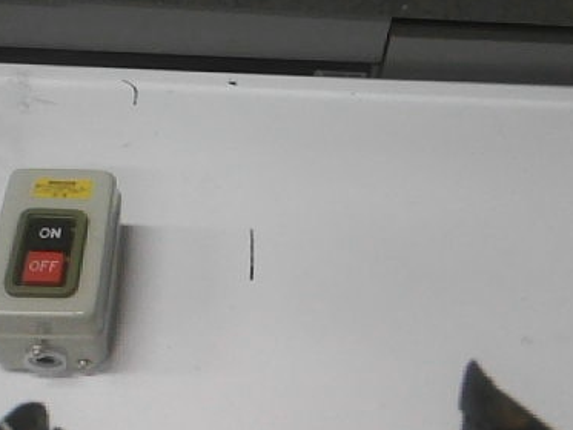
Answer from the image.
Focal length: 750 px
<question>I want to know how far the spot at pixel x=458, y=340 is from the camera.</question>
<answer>The depth is 41 centimetres.</answer>
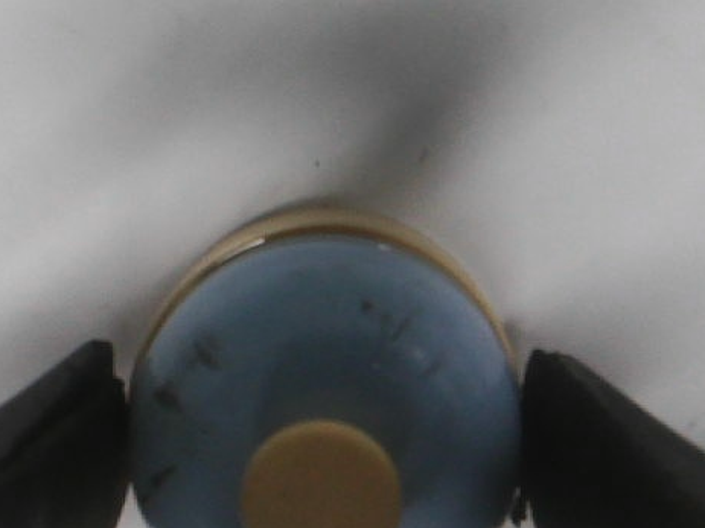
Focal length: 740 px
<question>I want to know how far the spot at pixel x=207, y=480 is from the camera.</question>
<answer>The depth is 10 centimetres.</answer>
